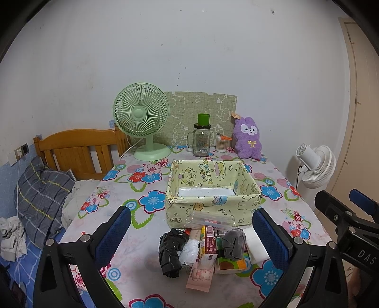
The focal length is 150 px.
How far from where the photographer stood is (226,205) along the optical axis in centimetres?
27.5

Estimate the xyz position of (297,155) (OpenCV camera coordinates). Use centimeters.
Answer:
(63.1, -6.1, 69.3)

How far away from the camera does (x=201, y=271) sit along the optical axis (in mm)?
211

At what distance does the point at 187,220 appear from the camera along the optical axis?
284mm

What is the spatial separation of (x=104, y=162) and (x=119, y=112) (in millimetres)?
442

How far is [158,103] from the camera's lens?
47.5 cm

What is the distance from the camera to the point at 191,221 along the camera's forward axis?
0.281m

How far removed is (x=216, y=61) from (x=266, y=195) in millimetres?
640

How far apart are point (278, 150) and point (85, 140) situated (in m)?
1.202

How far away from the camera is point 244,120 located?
2.261 feet

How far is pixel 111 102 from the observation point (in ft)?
2.143

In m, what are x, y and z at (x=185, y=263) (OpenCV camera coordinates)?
(-0.011, 0.177, 0.220)

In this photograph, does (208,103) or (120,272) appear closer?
(120,272)

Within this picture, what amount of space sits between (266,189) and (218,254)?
314 mm

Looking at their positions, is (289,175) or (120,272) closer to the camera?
(120,272)

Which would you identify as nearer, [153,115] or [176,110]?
[153,115]

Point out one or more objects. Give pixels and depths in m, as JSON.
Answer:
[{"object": "counter", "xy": [132, 258], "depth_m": 0.232}, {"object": "wooden headboard", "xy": [78, 152], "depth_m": 0.742}, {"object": "box", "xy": [246, 188], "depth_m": 0.339}, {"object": "scuffed white wall", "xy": [189, 47], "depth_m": 0.541}]

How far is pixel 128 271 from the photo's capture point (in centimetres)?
20.3
